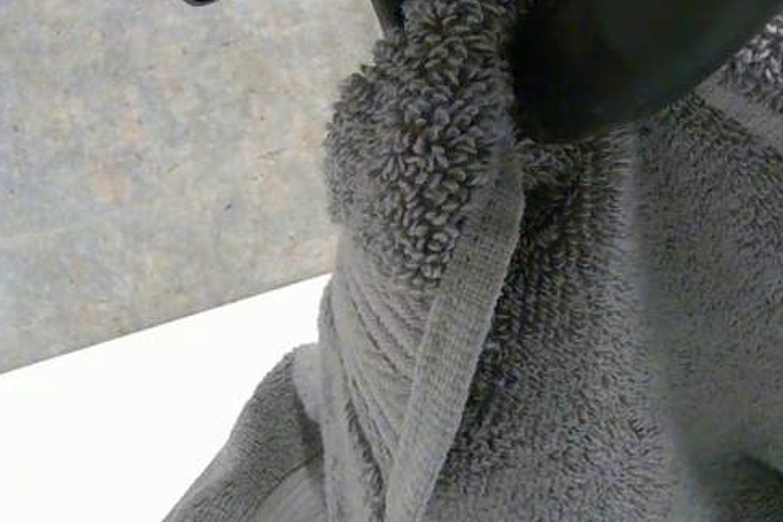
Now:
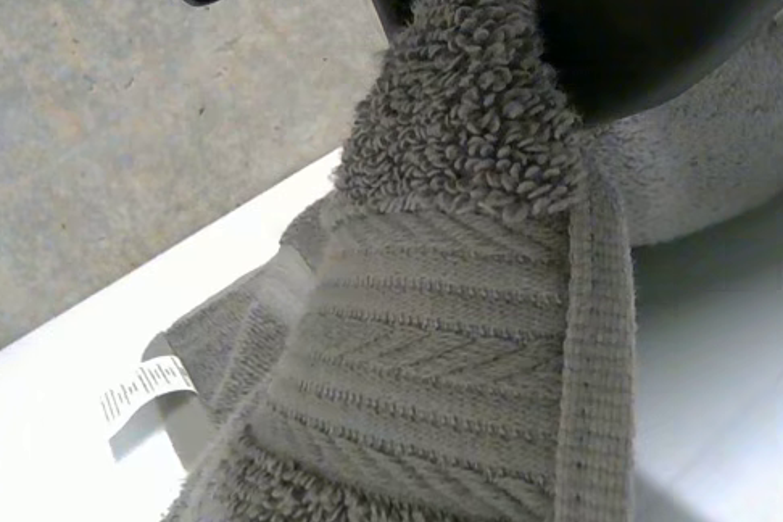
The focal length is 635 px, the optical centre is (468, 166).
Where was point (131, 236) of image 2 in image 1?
[128, 304]
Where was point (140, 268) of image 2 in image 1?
[127, 337]
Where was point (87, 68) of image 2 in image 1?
[141, 147]
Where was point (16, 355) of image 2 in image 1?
out of view
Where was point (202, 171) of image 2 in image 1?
[211, 261]
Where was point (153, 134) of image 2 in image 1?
[179, 218]
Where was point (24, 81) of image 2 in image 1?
[84, 146]
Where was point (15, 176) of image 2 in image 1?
[46, 226]
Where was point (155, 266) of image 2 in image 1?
[140, 341]
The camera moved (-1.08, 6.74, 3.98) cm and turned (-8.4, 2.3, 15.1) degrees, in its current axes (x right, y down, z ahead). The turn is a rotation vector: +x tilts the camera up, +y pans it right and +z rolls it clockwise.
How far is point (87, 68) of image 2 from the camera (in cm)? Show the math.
In image 1: (141, 147)
Lens distortion: small
Without the rotation = (141, 147) rotated by (8.4, -2.3, -15.1) degrees = (101, 145)
Parallax in y = 145 − 68 = 77 px
Pixels from centre = 145 − 166 = -21 px
Depth = (focal length × move down − pixels from centre × move ahead) / parallax = (635 × 6.74 − (-21) × 3.98) / 77 = (4279.9 − (-83.58)) / 77 = 4363.48 / 77 = 56.7 cm
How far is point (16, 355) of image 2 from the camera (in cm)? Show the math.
In image 1: out of view, so can't triangulate
Depth by eye ≈ 52.9 cm
